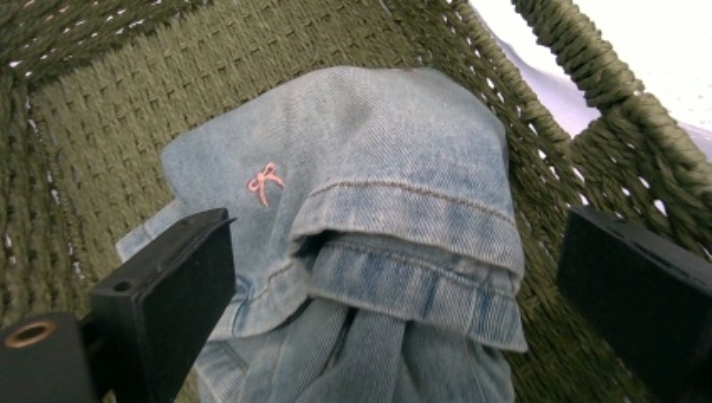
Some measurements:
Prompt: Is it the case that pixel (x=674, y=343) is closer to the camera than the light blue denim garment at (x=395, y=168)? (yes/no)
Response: yes

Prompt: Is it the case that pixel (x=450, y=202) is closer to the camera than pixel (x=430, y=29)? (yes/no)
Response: yes

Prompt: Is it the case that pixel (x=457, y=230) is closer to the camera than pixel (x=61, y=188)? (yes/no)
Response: yes

